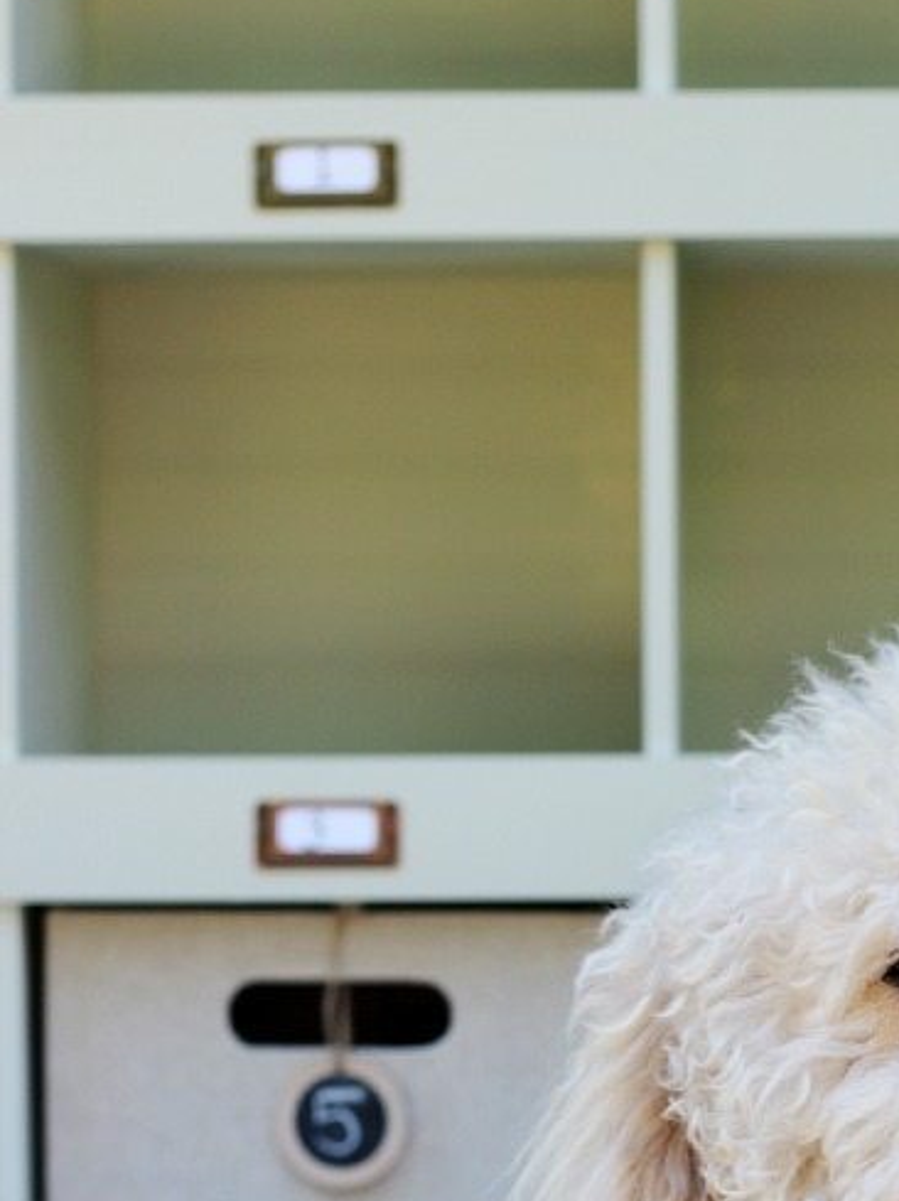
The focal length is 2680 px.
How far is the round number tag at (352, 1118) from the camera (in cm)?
197.9
